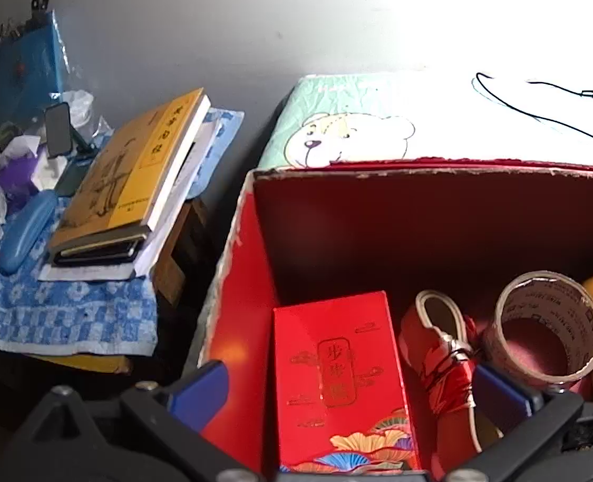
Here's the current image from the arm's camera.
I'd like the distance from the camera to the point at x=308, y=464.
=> About 20 cm.
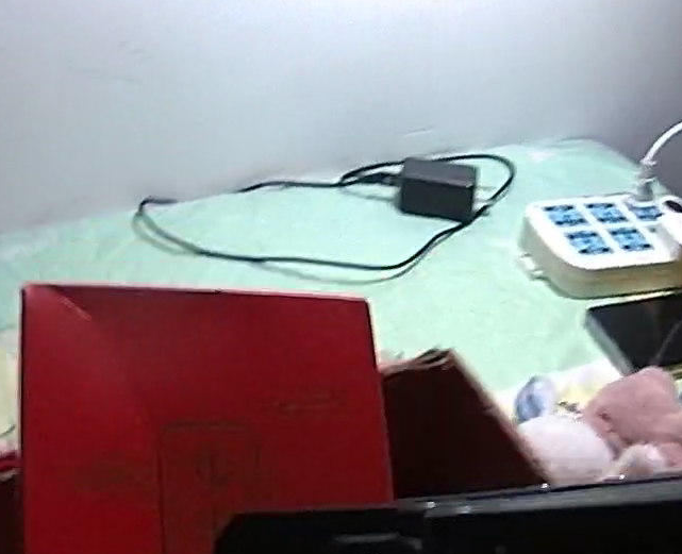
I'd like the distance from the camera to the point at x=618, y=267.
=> About 59 cm.
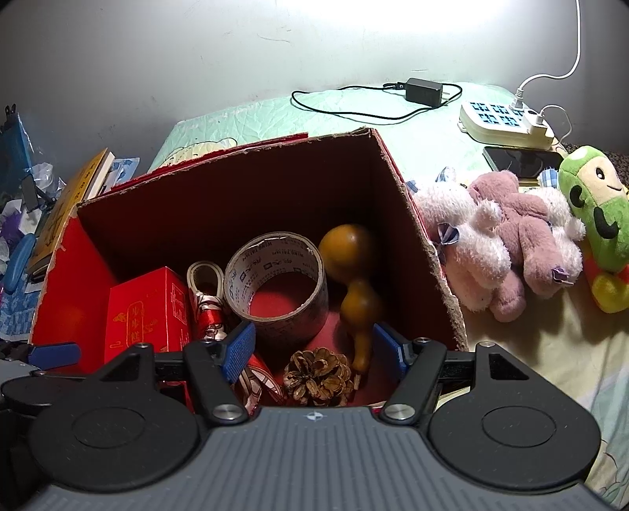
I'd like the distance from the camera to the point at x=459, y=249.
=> About 23 cm.
